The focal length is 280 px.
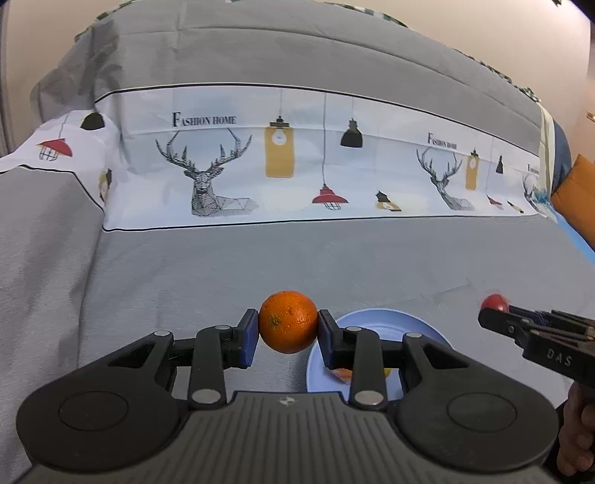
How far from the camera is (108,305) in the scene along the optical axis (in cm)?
30.2

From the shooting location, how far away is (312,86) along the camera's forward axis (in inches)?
20.37

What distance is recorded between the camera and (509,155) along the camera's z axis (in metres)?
0.733

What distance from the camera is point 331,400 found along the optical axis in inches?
2.38

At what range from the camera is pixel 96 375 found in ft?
0.191

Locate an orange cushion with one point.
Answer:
(576, 194)

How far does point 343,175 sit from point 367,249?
8.47 inches

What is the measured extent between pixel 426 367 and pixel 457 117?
83.0cm

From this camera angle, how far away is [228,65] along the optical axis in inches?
17.69

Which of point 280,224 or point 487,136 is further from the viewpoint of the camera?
point 487,136

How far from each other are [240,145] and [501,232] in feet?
2.342

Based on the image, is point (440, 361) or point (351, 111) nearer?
point (440, 361)

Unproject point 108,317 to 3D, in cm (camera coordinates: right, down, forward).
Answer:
(-23.0, 8.6, 29.0)

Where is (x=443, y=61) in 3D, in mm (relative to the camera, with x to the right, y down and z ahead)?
(426, -518, 546)

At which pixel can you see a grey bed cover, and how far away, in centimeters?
[186, 279], 36.3 centimeters

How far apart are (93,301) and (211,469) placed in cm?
36.3

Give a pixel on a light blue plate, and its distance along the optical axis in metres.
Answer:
[376,322], 0.336 metres

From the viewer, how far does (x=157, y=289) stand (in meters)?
0.341

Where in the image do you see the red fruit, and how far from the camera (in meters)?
(495, 302), 0.195 meters

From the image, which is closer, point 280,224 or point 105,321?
point 105,321

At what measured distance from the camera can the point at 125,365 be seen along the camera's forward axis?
2.89 inches
